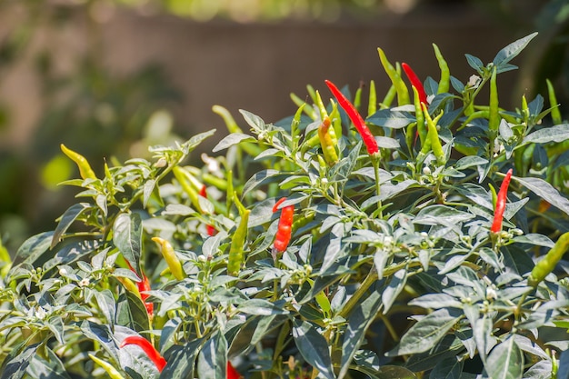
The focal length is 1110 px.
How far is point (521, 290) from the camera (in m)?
0.609
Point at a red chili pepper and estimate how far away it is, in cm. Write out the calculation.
Position in the image: (354, 119)
Edges: (328, 80), (377, 153)
Span in pixels = sqrt((377 - 328)**2 + (153 - 80)**2) = 88 px
Physical span ~ 5.4 cm
Depth = focal length * physical span / span in pixels = 1110 * 5.4 / 88 = 68.1 cm
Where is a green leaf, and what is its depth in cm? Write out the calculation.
Position in the image: (426, 332)
Edges: (388, 355), (457, 311)
Span in pixels = sqrt((457 - 388)**2 + (355 - 311)**2) = 82 px
Physical span ~ 4.5 cm
Depth = focal length * physical span / span in pixels = 1110 * 4.5 / 82 = 60.9 cm
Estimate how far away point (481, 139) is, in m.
0.710
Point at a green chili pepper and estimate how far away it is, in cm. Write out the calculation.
Position in the image: (494, 111)
Edges: (492, 154), (494, 66)
Span in pixels = sqrt((494 - 492)**2 + (154 - 66)**2) = 88 px
Physical span ~ 5.6 cm
Depth = focal length * physical span / span in pixels = 1110 * 5.6 / 88 = 70.6 cm
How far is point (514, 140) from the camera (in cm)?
69.2
